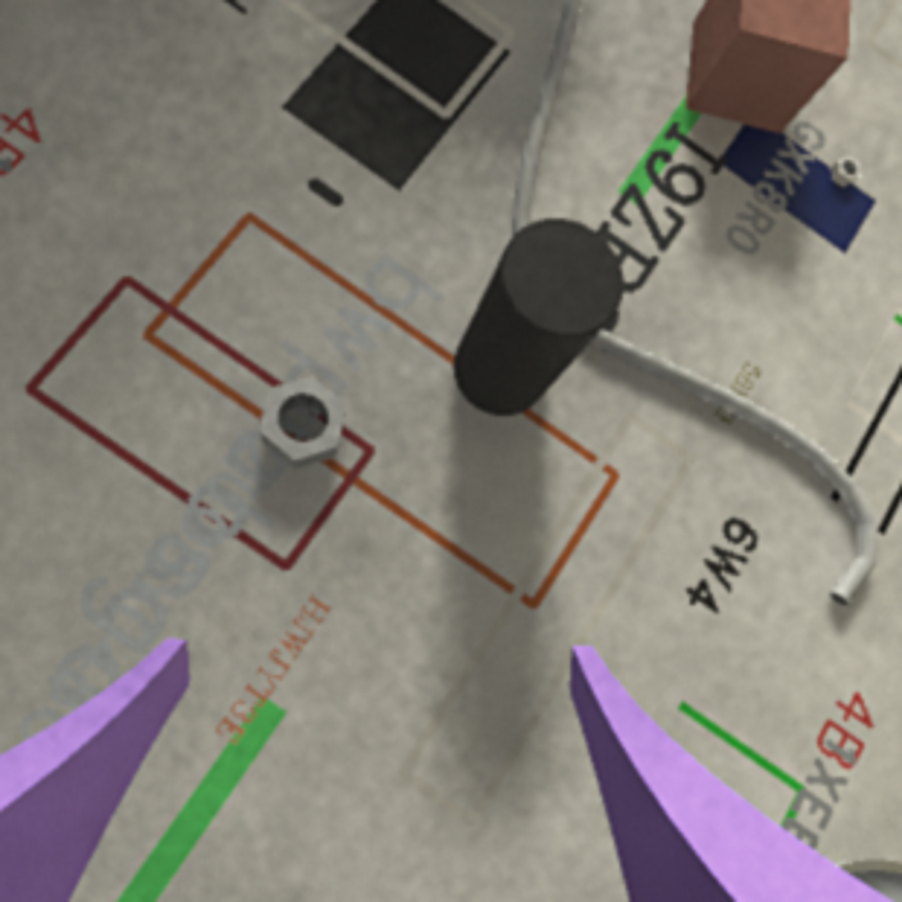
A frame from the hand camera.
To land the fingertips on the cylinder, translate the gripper 1.5 in to the right, 2.5 in up and 3.2 in forward.
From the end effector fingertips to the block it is 10.8 in.
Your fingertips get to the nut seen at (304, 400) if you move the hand 1.4 in to the left, 1.4 in up and 5.2 in forward.
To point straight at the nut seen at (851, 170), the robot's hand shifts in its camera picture up.
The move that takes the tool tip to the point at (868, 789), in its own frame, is 6.5 in to the right, 4.0 in down and 4.4 in forward.
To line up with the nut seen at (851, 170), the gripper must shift right.
